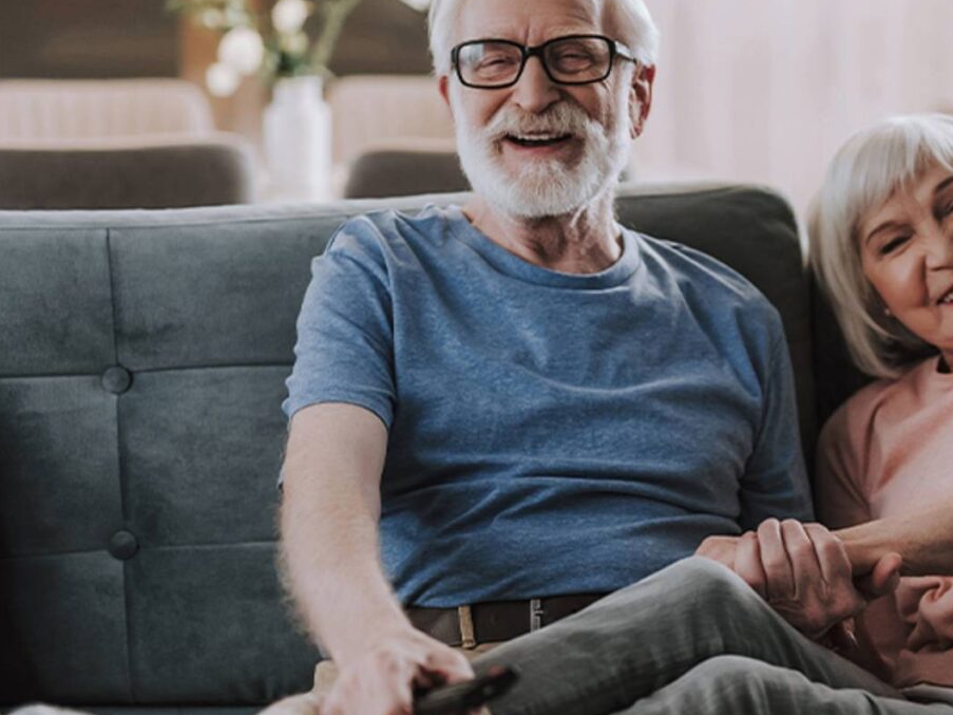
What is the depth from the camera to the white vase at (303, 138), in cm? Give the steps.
Edge pixels: (294, 76), (301, 202)
Real size parallel to the image plane: about 22.5 cm
Size in the image = sqrt((301 - 294)^2 + (202 - 76)^2) = 126 px
Focal length: about 1940 px
Distance = focal length * real size / size in the image = 1940 * 22.5 / 126 = 346.4 cm
